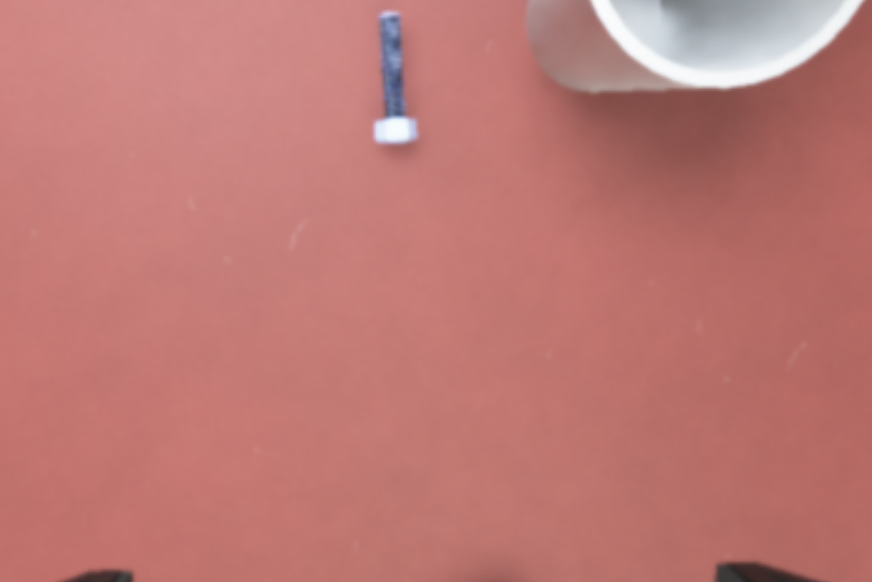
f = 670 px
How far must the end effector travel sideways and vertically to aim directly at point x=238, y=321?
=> Move 56 mm to the left and 6 mm up to align with point x=238, y=321.
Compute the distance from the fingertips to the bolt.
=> It measures 176 mm.
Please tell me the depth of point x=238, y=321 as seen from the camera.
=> Roughly 257 mm from the viewpoint.
